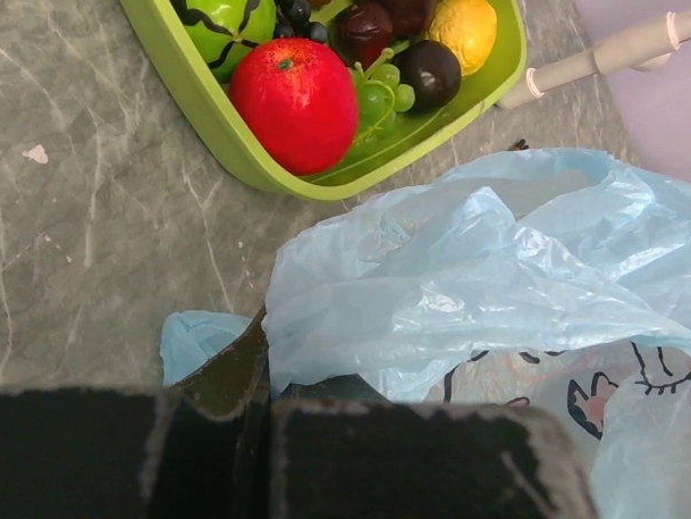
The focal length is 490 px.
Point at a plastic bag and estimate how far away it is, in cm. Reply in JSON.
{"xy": [521, 283], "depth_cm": 10.1}
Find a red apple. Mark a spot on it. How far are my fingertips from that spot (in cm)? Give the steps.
Where the fingertips would meet: at (290, 307), depth: about 14.9 cm
Red apple: at (289, 90), depth: about 26.1 cm
Forward = object depth - fingertip depth = 26.1 - 14.9 = 11.2 cm
Right of the fingertips: about -0.5 cm
Down from the fingertips: about -10.2 cm
Straight-line distance = sqrt(forward^2 + right^2 + down^2) = sqrt(11.2^2 + (-0.5)^2 + (-10.2)^2) = 15.2 cm
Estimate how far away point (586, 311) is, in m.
0.103
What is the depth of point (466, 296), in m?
0.097
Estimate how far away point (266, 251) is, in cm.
35.7
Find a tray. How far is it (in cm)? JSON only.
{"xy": [370, 164], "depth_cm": 34.4}
